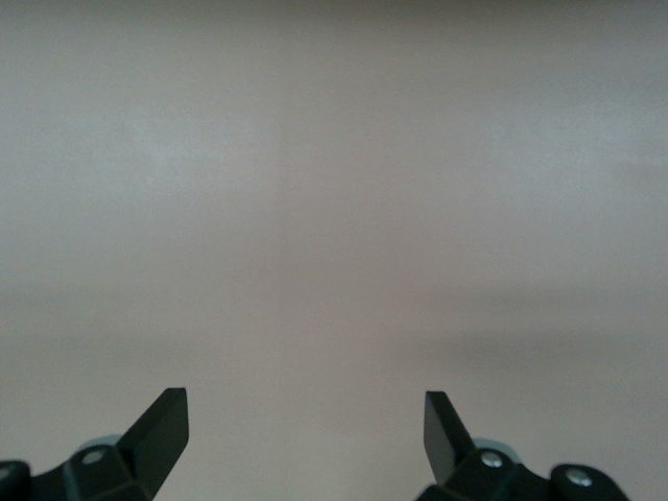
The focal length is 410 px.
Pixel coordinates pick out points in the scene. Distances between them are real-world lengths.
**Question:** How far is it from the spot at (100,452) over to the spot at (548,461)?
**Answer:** approximately 68.6 cm

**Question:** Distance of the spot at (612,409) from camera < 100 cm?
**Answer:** yes

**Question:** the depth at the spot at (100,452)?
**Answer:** approximately 10.7 cm

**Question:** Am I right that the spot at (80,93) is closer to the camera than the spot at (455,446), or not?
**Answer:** no

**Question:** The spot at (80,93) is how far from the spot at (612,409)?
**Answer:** approximately 88.8 cm

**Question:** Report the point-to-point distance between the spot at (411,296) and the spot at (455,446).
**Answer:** approximately 47.3 cm

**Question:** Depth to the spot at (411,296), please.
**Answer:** approximately 58.0 cm

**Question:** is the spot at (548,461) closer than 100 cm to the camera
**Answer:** yes

